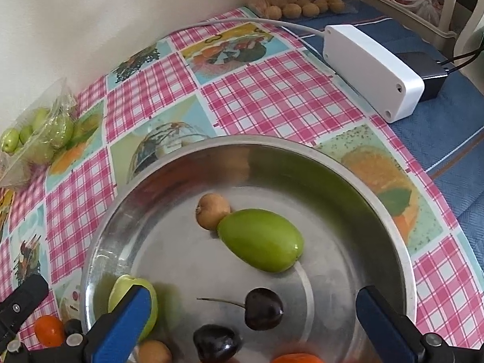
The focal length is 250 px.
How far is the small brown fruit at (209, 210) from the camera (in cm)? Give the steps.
Physical span ~ 2.6 cm
Opposite edges: (199, 224), (222, 196)
Span in pixels = sqrt((222 - 199)**2 + (224 - 196)**2) = 36 px
Depth = focal length * physical span / span in pixels = 250 * 2.6 / 36 = 18.1 cm
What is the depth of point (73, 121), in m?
0.27
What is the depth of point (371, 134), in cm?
18.9
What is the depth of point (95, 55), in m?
0.28
